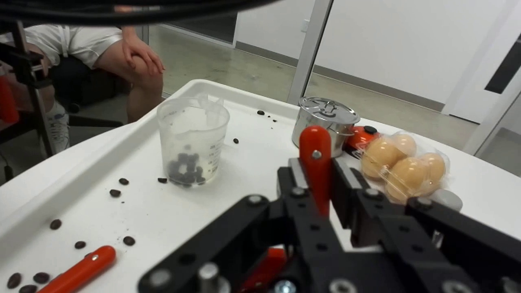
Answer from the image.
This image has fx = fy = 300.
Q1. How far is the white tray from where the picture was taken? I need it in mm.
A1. approximately 553 mm

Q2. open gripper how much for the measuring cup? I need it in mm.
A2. approximately 71 mm

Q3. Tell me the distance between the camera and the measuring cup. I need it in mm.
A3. approximately 318 mm

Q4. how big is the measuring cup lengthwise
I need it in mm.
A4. approximately 111 mm

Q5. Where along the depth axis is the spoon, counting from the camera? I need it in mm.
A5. approximately 164 mm

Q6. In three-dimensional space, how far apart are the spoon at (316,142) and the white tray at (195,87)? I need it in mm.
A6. approximately 430 mm

